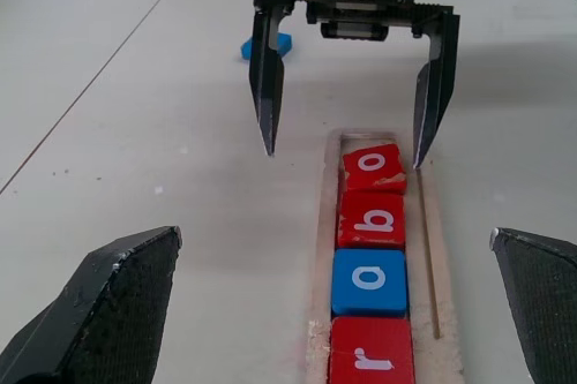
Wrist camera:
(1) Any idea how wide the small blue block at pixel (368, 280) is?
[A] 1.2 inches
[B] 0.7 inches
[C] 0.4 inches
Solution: [A] 1.2 inches
